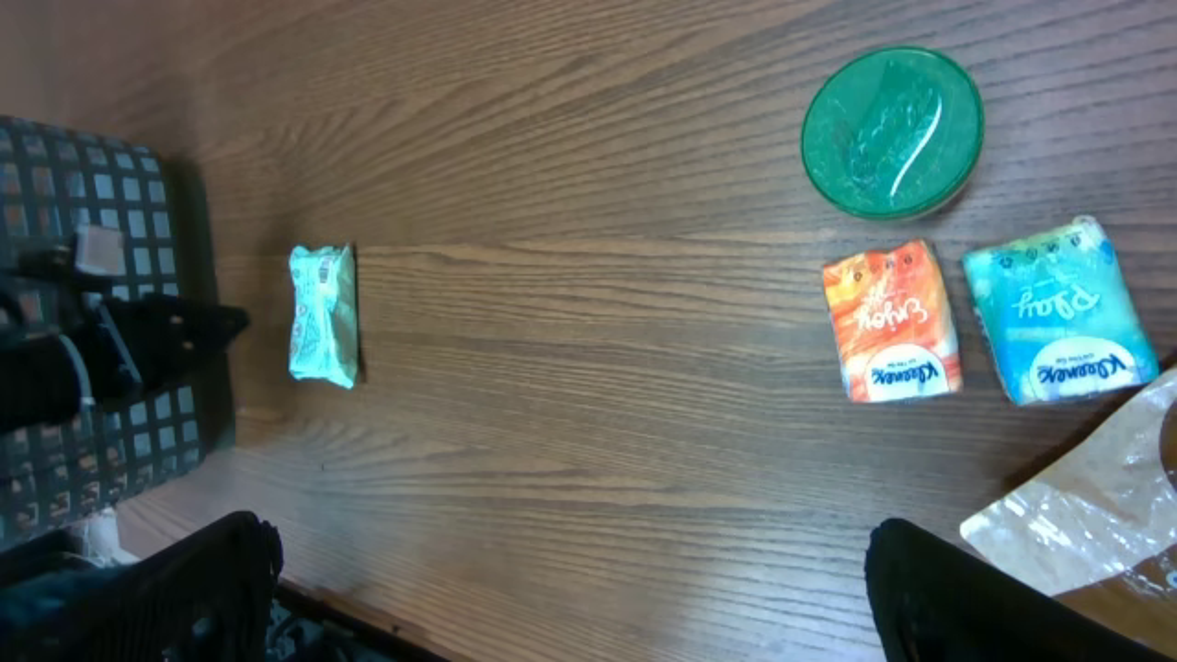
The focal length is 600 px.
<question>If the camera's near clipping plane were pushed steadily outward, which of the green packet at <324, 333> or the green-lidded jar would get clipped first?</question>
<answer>the green-lidded jar</answer>
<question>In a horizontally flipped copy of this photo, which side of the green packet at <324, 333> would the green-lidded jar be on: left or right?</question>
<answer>left</answer>
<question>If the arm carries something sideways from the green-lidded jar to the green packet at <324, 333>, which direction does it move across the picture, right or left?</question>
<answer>left</answer>
